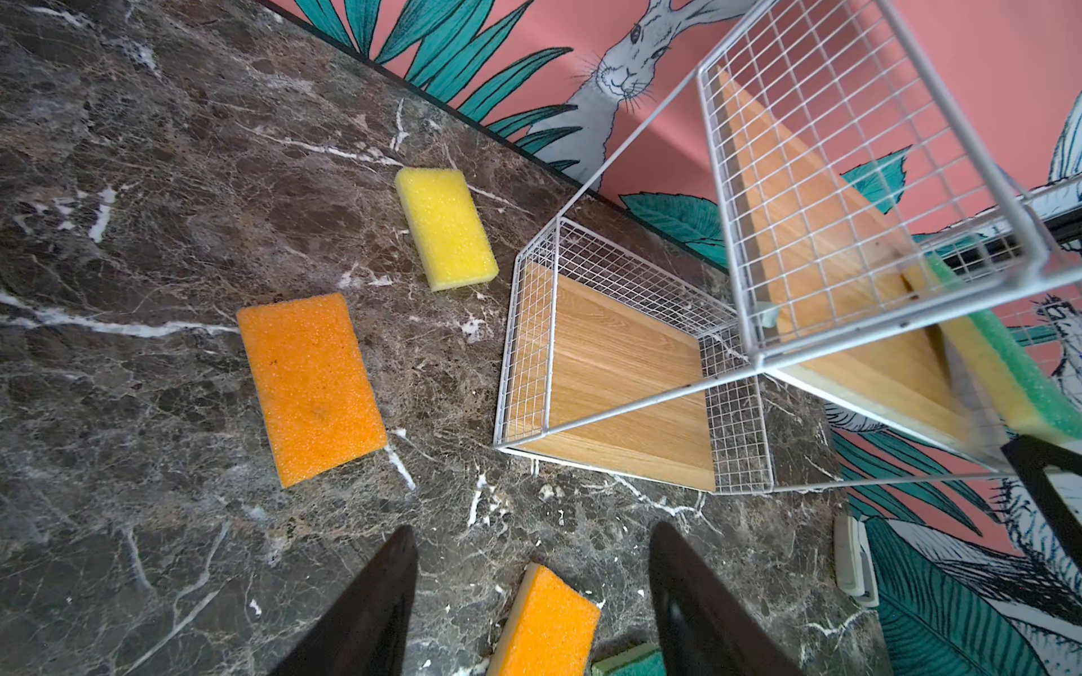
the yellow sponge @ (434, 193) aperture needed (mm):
69
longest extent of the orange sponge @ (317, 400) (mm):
115
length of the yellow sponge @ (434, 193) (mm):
117
